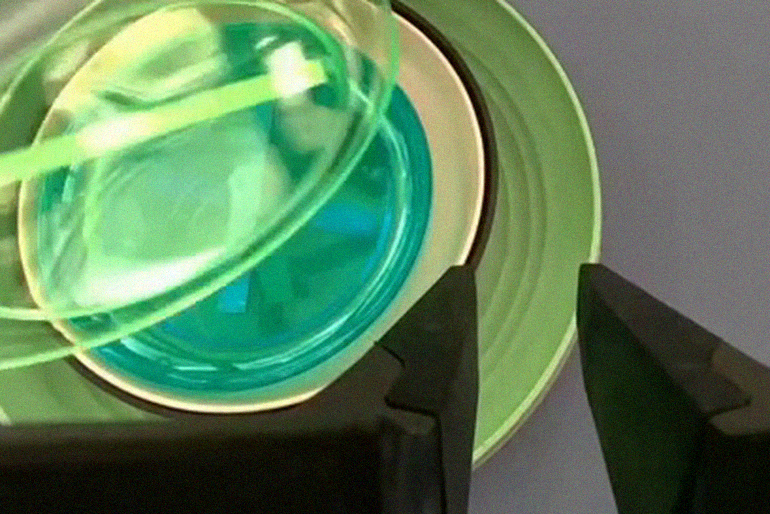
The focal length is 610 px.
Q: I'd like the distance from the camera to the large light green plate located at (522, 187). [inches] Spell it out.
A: eleven inches
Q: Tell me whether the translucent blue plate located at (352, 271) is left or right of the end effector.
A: left
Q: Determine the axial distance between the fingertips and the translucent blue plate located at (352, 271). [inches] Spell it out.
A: five inches
